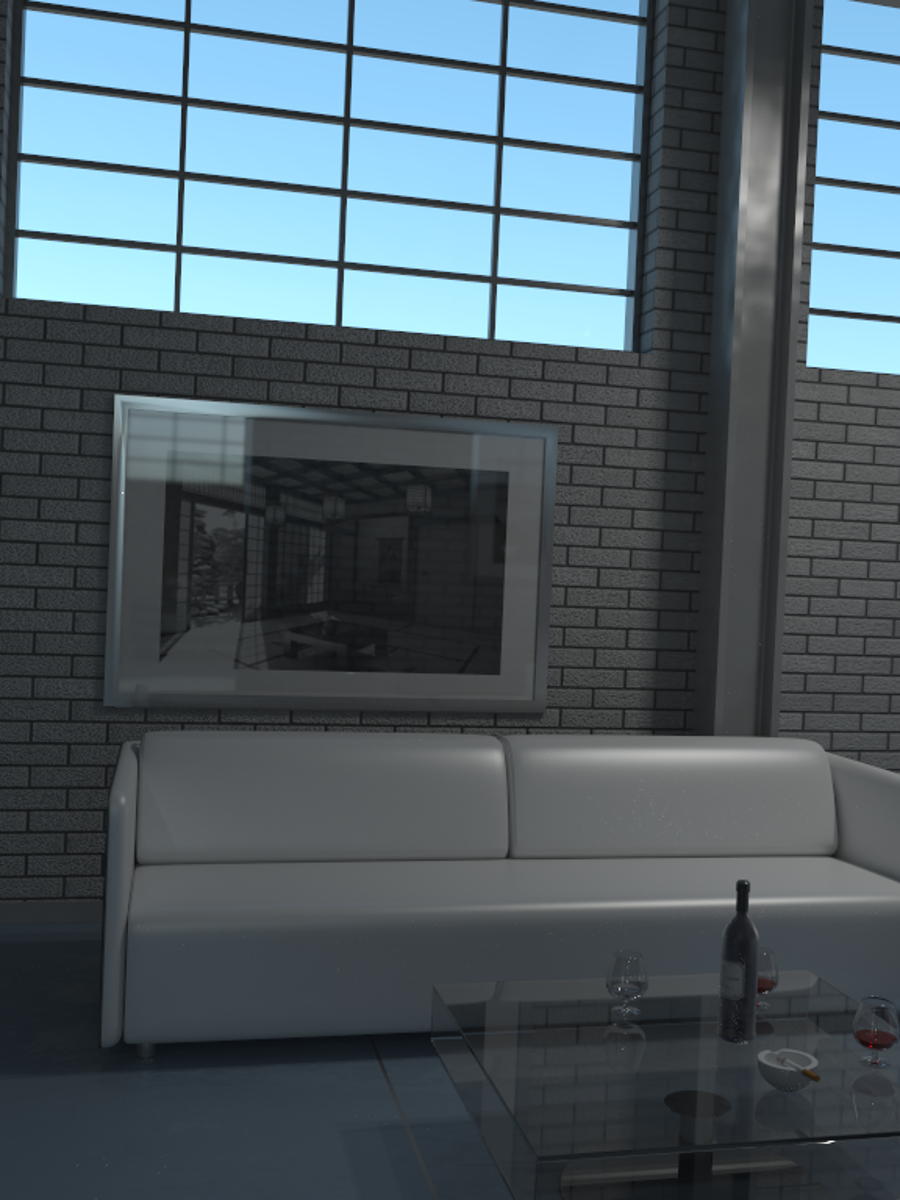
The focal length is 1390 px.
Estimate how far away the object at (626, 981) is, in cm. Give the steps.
Opposite edges: (640, 954), (618, 1017)
Real span ≈ 14.1 cm
Apparent span = √((640 - 618)² + (1017 - 954)²) = 67 px
Distance from the camera = focal length · real span / apparent span = 1390 · 14.1 / 67 = 292.5 cm
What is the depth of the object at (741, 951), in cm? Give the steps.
Opposite edges: (741, 879), (737, 1043)
Real span ≈ 32.7 cm
Apparent span = √((741 - 737)² + (1043 - 879)²) = 164 px
Distance from the camera = focal length · real span / apparent span = 1390 · 32.7 / 164 = 277.2 cm
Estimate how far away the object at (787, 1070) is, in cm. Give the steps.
Opposite edges: (757, 1065), (817, 1065)
Real span ≈ 10.8 cm
Apparent span = 817 - 757 = 60 px
Distance from the camera = focal length · real span / apparent span = 1390 · 10.8 / 60 = 250.2 cm
